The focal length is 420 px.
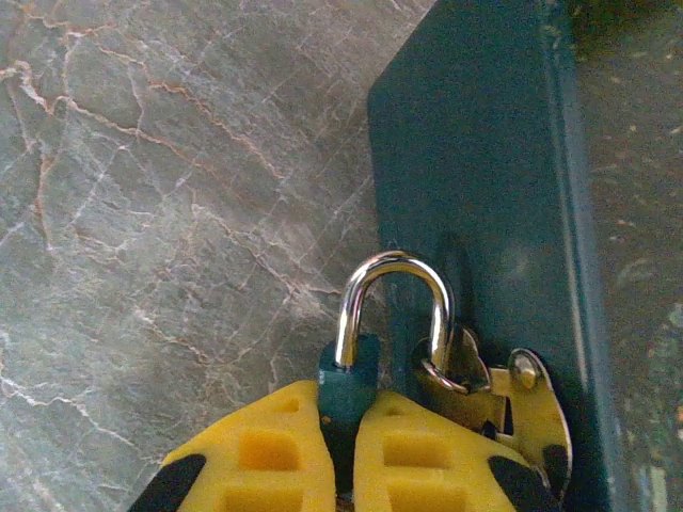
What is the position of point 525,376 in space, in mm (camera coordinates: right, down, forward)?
(30, 20, 69)

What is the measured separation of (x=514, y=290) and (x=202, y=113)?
9.1 cm

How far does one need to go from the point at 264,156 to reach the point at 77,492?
9.6 cm

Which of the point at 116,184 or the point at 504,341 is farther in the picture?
the point at 116,184

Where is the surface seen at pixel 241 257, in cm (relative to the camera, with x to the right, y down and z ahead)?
(-2.8, 0.1, 11.3)

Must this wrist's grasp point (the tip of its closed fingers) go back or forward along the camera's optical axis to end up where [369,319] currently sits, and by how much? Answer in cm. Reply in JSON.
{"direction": "forward", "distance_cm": 2.9}

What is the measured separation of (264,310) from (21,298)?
58 mm

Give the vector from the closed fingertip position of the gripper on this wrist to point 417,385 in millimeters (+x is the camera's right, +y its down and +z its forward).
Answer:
(17, -2, 10)

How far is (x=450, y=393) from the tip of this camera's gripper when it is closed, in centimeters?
2.3

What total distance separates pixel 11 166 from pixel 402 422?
0.352 ft

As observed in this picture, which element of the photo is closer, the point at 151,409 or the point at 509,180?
the point at 509,180

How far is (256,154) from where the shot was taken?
11.6 centimetres

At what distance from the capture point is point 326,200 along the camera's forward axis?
0.397ft

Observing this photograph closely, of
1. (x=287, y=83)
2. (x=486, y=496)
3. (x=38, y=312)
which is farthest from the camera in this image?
(x=287, y=83)

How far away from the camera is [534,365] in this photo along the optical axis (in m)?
0.067

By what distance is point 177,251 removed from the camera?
10.9 centimetres

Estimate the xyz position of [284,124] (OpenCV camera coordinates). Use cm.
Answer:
(-1.8, -3.7, 11.9)

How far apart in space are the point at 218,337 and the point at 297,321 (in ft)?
0.070

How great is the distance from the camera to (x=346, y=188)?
12.3 centimetres

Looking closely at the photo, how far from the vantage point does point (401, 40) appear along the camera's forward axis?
131 millimetres

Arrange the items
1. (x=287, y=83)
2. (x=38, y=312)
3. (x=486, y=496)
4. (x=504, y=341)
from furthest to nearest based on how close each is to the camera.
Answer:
1. (x=287, y=83)
2. (x=38, y=312)
3. (x=504, y=341)
4. (x=486, y=496)

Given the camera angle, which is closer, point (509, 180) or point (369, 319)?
point (509, 180)

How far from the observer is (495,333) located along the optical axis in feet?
0.254

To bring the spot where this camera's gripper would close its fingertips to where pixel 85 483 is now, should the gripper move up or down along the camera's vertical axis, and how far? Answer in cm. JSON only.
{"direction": "down", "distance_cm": 2.1}

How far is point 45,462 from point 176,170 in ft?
0.254

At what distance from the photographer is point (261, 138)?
11.7 cm

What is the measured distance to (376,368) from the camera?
0.276ft
